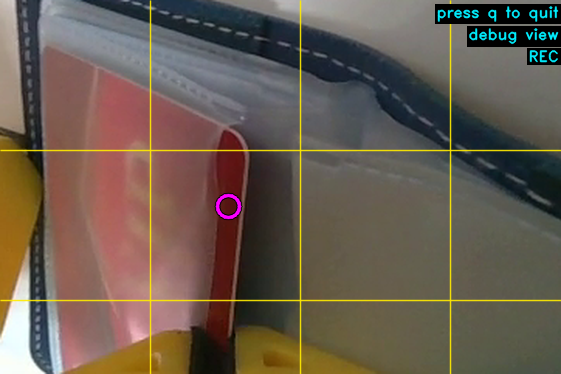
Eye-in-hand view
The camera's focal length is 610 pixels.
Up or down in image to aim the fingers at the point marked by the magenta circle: Up
